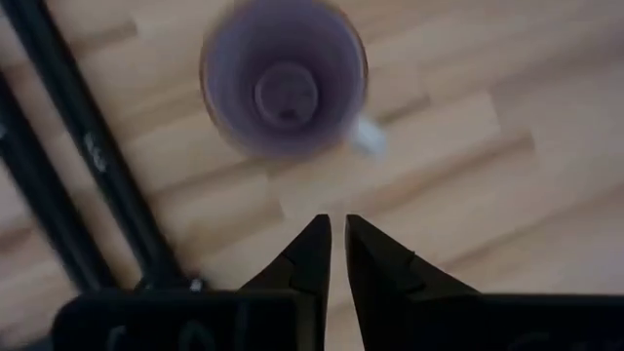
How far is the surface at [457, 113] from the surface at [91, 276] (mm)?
They're about 332 millimeters apart.
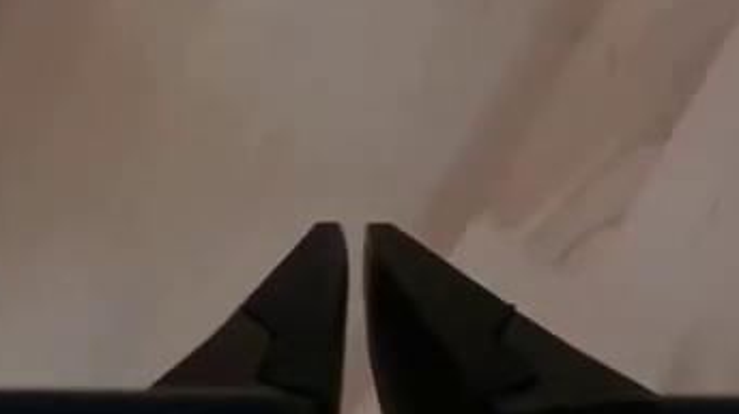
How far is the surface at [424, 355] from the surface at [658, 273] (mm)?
They're about 178 millimeters apart.
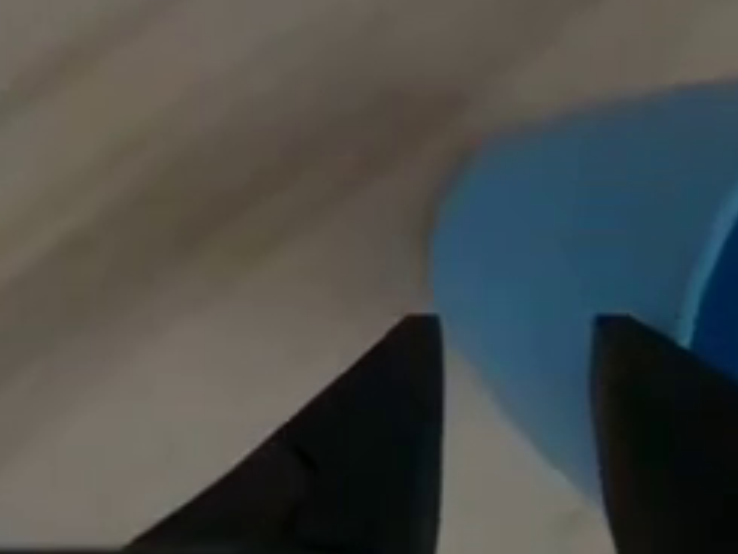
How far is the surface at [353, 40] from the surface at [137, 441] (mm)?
They're about 84 millimeters apart.
